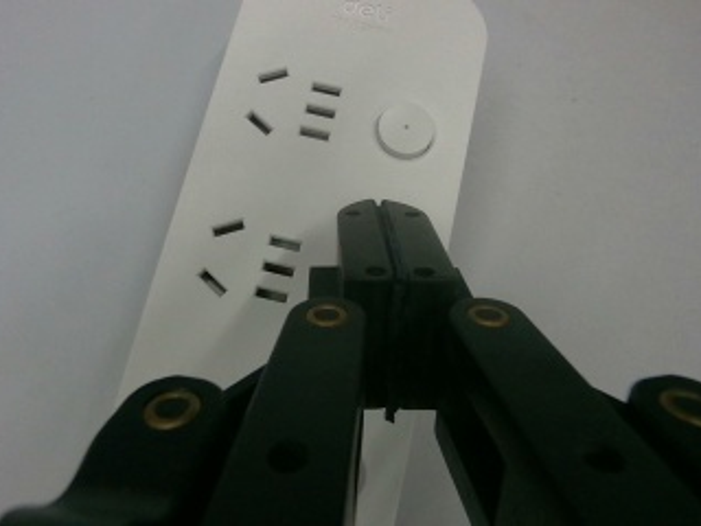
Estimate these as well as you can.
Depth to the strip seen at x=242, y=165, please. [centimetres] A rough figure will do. About 12 centimetres.
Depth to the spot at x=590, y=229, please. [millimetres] About 152 millimetres.
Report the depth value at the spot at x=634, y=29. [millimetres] About 168 millimetres.
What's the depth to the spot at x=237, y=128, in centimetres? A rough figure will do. About 12 centimetres.
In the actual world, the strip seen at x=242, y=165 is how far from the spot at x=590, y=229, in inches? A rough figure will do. About 4 inches.
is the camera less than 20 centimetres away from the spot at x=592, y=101 Yes.
